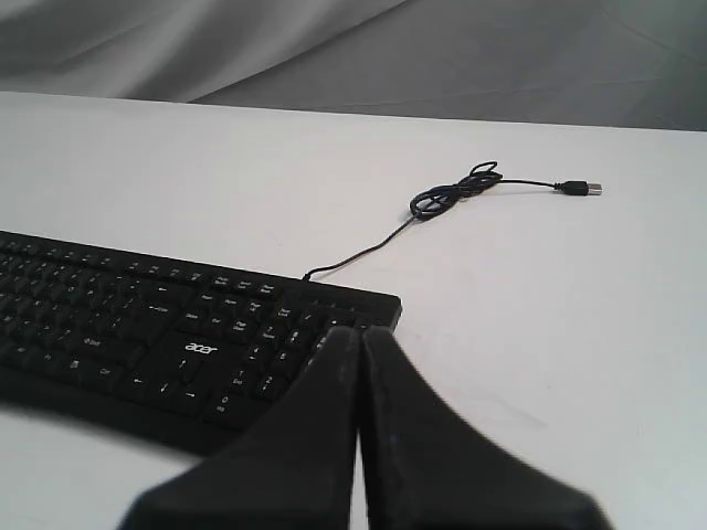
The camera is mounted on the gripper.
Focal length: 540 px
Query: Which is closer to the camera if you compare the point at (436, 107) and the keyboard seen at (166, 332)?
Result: keyboard seen at (166, 332)
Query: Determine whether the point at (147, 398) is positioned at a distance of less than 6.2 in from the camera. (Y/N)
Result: N
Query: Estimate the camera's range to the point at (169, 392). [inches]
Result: 12.9
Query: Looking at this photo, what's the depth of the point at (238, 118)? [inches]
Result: 30.3
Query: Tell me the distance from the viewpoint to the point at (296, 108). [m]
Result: 1.260
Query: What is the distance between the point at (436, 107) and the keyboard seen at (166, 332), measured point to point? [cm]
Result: 89.8
